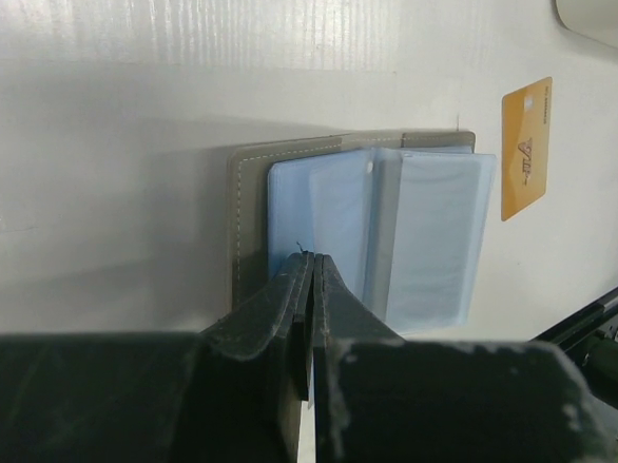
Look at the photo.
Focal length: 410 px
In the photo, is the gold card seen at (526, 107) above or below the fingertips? above
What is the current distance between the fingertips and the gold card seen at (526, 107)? 0.19 metres
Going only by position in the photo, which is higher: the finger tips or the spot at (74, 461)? the finger tips
